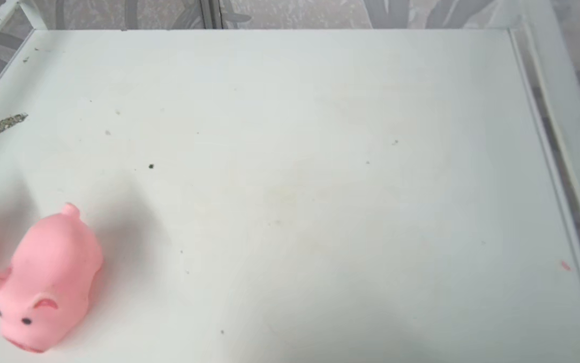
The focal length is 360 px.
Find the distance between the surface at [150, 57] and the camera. About 21.1 centimeters
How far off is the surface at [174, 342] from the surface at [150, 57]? About 15.9 centimeters
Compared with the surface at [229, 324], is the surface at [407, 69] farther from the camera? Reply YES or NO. YES
